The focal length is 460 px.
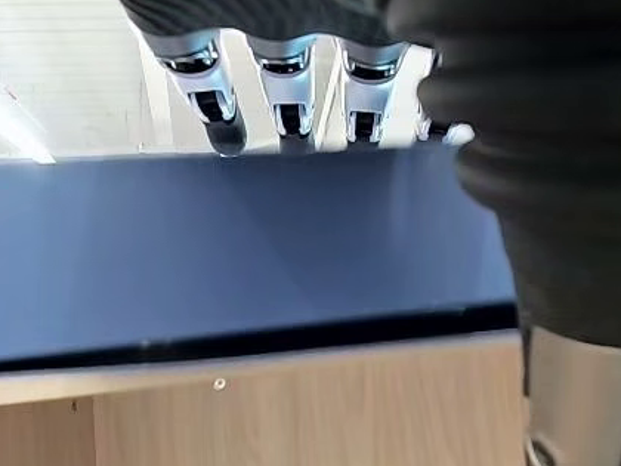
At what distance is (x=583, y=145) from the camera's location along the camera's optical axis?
4.6 cm

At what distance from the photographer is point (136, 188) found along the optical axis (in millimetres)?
109

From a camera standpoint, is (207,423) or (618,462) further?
(207,423)

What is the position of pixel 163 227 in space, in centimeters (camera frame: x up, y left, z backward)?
(0.1, 3.3, -10.7)

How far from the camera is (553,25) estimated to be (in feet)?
0.146

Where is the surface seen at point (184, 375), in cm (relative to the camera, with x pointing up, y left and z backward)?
(-3.5, 3.1, -11.0)

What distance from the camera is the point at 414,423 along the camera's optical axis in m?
0.392

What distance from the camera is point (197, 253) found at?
106mm

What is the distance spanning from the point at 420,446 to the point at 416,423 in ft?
0.064

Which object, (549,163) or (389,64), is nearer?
(549,163)

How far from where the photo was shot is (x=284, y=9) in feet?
0.278

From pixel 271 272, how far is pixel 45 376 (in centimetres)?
5.7

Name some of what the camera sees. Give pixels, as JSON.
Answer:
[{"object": "folder", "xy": [139, 244]}]

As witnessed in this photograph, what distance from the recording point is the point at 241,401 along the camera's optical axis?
0.382 metres

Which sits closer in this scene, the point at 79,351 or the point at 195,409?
the point at 79,351

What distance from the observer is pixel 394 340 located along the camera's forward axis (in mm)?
109

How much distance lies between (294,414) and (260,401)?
32 mm

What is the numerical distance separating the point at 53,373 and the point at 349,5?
0.097m
